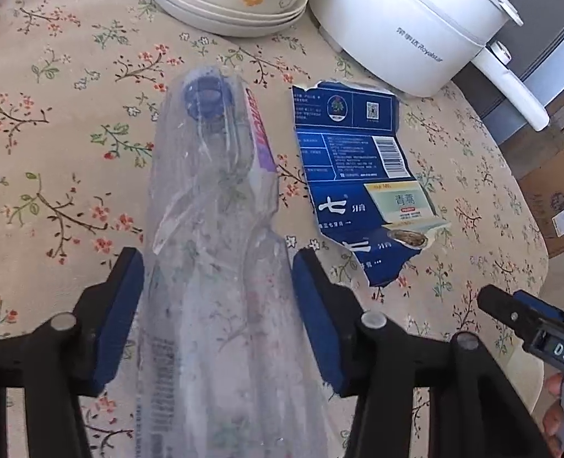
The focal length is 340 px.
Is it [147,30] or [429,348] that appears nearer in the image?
[429,348]

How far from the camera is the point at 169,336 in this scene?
0.316 feet

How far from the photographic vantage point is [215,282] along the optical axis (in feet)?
0.371

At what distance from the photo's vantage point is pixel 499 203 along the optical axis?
38.6 centimetres

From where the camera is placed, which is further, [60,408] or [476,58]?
[476,58]

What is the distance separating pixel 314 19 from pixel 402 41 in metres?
0.121

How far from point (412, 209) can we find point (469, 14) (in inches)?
7.80

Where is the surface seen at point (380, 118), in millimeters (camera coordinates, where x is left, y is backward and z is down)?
(-98, -303, -101)

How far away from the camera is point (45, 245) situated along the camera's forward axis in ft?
0.496

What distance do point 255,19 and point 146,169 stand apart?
0.160 metres

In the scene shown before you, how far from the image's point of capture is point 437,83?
1.138 feet

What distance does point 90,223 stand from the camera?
16.8 centimetres

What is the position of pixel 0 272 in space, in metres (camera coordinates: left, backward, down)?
(0.145, -0.133, 0.031)

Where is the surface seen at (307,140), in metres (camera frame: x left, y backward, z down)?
(-0.021, -0.263, -0.069)

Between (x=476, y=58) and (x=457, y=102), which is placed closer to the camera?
(x=476, y=58)

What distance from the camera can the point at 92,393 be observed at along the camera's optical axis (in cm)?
6.1

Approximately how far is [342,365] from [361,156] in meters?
0.233

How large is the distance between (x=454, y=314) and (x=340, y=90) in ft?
0.738

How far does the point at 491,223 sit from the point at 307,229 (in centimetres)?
26.8

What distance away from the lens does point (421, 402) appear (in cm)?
22.7

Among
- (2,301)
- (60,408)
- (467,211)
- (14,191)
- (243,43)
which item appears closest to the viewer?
(60,408)

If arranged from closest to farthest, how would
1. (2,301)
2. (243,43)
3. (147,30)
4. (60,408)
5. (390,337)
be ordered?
1. (60,408)
2. (390,337)
3. (2,301)
4. (147,30)
5. (243,43)

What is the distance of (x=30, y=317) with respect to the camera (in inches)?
5.34
